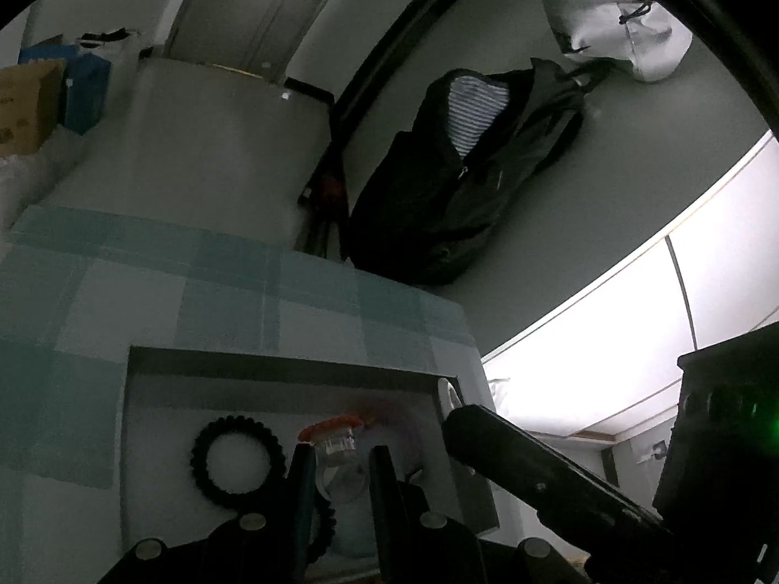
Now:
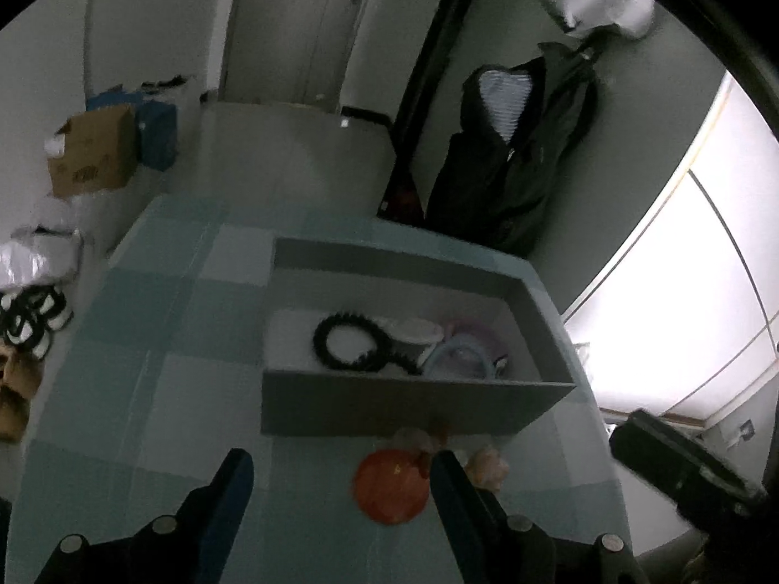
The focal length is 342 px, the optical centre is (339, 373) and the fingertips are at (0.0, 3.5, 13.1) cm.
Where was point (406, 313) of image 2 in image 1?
[310, 404]
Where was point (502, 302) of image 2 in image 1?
[427, 391]
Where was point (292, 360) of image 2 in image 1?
[162, 496]
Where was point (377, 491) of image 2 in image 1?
out of view
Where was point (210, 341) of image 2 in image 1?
[68, 451]
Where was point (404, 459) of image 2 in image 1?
out of view
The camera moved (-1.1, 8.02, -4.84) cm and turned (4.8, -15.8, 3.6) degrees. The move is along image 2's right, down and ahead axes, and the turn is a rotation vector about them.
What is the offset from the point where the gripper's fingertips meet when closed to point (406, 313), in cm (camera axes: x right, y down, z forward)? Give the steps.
Match in image 1: (310, 404)
Lens distortion: small
Corrected for the turn = (310, 404) rotated by (-4.8, 15.8, -3.6) degrees = (408, 433)
Parallax in y = 433 - 313 = 120 px
Pixels from centre = 433 - 373 = 60 px
Depth = (focal length · move down - pixels from centre · move ahead) / parallax = (342 · 8.02 - 60 · (-4.84)) / 120 = (2742.84 - (-290.4)) / 120 = 3033.24 / 120 = 25.3 cm
Right of the camera ≈ 5.1 cm
Down from the camera ≈ -4.5 cm
From the fingertips = (right, down, depth) - fingertips = (5.1, -4.5, 25.3) - (0.0, 3.5, 13.1) = (5.1, -8.0, 12.2) cm
If I closed now, would that point be between the fingertips? no
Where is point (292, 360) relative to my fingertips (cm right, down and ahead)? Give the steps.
Match in image 1: (162, 496)
Lens distortion: too large to triangulate
Depth ≈ 20.9 cm
Right of the camera = (x - centre x) · depth / focal length = (292 - 339) · 20.9 / 342 = -2.9 cm
Down from the camera = (y - centre y) · depth / focal length = (360 - 373) · 20.9 / 342 = -0.8 cm
From the fingertips = (right, down, depth) - fingertips = (-2.9, -0.8, 20.9) - (0.0, 3.5, 13.1) = (-2.9, -4.3, 7.8) cm
If I closed now, would that point be between the fingertips? no
